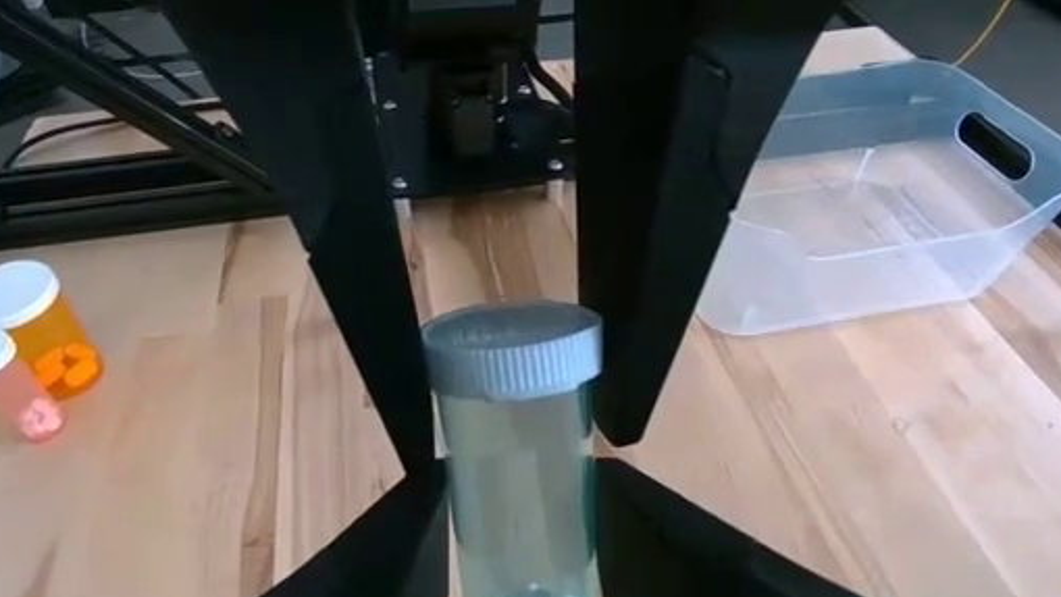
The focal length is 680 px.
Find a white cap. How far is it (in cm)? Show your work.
Position in the image: (514, 352)
Endpoints: (426, 356), (601, 347)
Apparent span = sqrt((601 - 426)^2 + (356 - 347)^2) = 175 px
Actual span: about 2.4 cm
Distance = focal length * actual span / apparent span = 680 * 2.4 / 175 = 9.3 cm
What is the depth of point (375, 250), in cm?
8.8
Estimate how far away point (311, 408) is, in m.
0.357
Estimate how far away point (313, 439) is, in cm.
34.4
